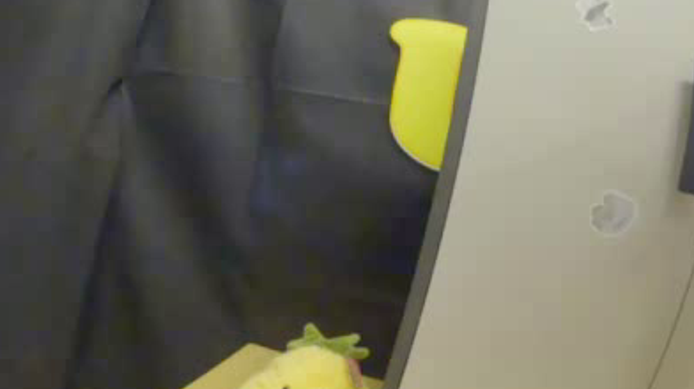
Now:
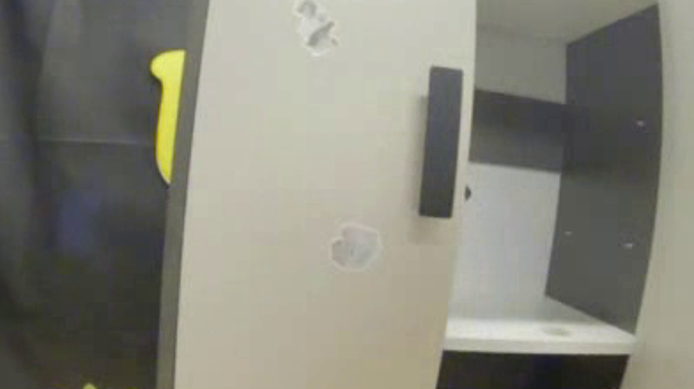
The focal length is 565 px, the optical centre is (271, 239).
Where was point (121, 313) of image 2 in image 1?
[335, 261]
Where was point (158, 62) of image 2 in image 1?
[398, 27]
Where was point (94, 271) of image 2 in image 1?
[315, 221]
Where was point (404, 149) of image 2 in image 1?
[668, 128]
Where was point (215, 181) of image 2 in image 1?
[488, 139]
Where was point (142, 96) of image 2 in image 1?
[379, 57]
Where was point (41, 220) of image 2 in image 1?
[269, 166]
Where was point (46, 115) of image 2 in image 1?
[285, 66]
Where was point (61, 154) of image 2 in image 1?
[297, 105]
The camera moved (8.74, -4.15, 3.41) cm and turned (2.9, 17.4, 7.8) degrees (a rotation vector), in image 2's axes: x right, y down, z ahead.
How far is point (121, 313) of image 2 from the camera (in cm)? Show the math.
Match in image 1: (335, 261)
Lens distortion: too large to triangulate
Depth ≈ 104.8 cm
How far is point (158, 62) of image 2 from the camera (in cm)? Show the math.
Match in image 1: (398, 27)
Lens distortion: too large to triangulate
Depth ≈ 99.5 cm
